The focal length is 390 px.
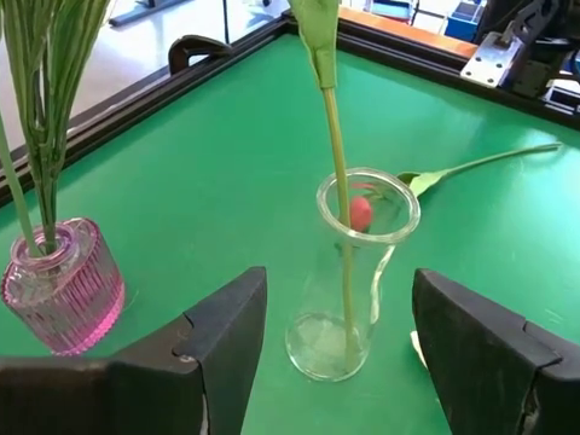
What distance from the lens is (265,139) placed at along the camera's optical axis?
44.7 cm

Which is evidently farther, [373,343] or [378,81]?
[378,81]

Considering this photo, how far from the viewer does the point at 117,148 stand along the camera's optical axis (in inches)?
16.63

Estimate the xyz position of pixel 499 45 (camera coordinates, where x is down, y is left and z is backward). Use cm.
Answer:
(-27.4, -33.4, -61.4)

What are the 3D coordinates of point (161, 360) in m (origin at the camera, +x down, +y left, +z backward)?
(0.023, 0.020, -0.062)

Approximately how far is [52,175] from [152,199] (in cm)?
15.3

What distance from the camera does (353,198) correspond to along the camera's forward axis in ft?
0.624

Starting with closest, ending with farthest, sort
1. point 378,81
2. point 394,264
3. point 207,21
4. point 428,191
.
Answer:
point 394,264, point 428,191, point 378,81, point 207,21

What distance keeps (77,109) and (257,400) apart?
2187 millimetres

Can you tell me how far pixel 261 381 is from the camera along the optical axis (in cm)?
26.7

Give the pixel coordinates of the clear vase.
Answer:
(353,278)

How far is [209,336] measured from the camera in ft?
0.231

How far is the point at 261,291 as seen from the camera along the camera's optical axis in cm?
10.0

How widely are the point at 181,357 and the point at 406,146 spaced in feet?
1.425

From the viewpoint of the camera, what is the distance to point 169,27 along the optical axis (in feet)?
8.954

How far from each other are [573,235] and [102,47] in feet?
9.146

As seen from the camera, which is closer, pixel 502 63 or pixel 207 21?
pixel 502 63

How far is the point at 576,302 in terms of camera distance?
0.324 m
